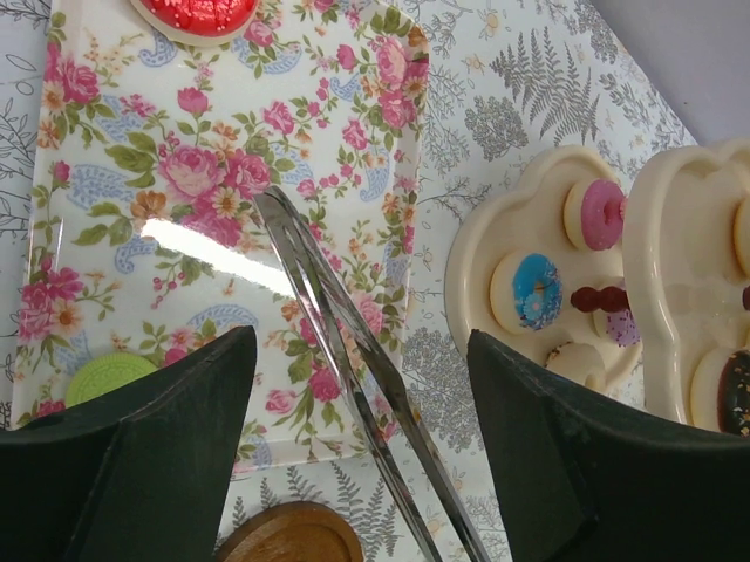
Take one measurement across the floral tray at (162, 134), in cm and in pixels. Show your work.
Real span ≈ 21.2 cm
Edges: (33, 211), (412, 249)
Span in pixels = √((412 - 33)² + (249 - 211)²) = 381 px
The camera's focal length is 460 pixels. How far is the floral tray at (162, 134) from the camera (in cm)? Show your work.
Depth = focal length × real span / span in pixels = 460 × 21.2 / 381 = 25.6 cm
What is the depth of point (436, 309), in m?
0.351
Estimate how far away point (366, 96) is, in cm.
30.7
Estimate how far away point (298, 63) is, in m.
0.279
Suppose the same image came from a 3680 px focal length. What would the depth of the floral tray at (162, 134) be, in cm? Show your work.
Depth = focal length × real span / span in pixels = 3680 × 21.2 / 381 = 204.8 cm
